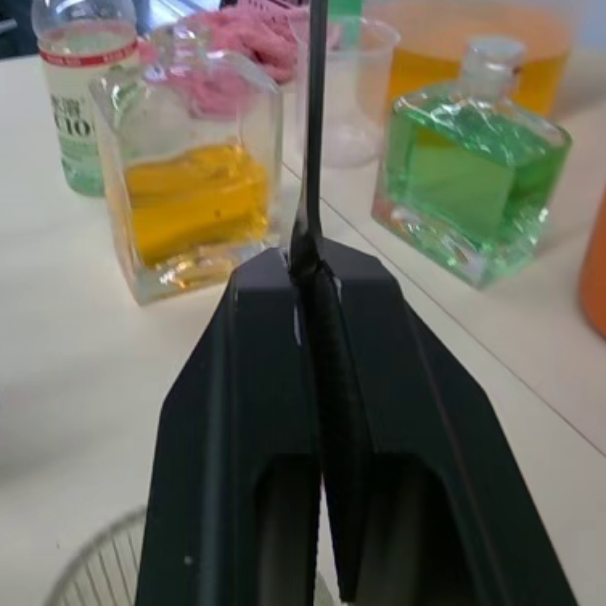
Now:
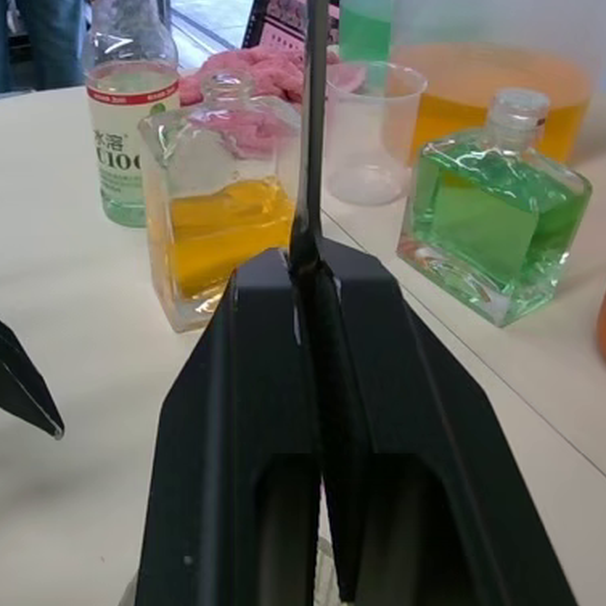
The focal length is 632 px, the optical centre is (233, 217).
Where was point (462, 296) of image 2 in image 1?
[439, 259]
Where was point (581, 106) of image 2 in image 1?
[560, 59]
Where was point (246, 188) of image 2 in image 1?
[209, 152]
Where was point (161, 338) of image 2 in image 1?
[123, 312]
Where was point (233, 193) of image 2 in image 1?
[195, 157]
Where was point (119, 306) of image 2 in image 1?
[80, 279]
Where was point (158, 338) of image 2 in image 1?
[120, 312]
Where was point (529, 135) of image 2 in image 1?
[504, 85]
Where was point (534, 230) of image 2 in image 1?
[511, 185]
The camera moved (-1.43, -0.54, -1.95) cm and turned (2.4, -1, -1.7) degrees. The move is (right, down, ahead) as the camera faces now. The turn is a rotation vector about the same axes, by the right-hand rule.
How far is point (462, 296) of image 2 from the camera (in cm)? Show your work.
Same point in image 1: (439, 259)
Lens distortion: small
Without the rotation = (439, 259) rotated by (-2.4, 1, 1.7) degrees = (450, 292)
Shift in x = 450 − 462 = -12 px
Pixels from centre = 450 − 233 = 217 px
Depth = (focal length × move right − pixels from centre × move ahead) ÷ shift = (632 × (-1.43) − 217 × (-1.95)) ÷ (-12) = (-903.76 − (-423.15)) ÷ (-12) = -480.61 ÷ (-12) = 40.1 cm
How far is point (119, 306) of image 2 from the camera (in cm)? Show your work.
Same point in image 1: (80, 279)
Lens distortion: small
Without the rotation = (80, 279) rotated by (-2.4, 1, 1.7) degrees = (89, 301)
Shift in x = 89 − 119 = -30 px
Pixels from centre = 89 − 233 = -144 px
Depth = (focal length × move right − pixels from centre × move ahead) ÷ shift = (632 × (-1.43) − (-144) × (-1.95)) ÷ (-30) = (-903.76 − 280.8) ÷ (-30) = -1184.56 ÷ (-30) = 39.5 cm
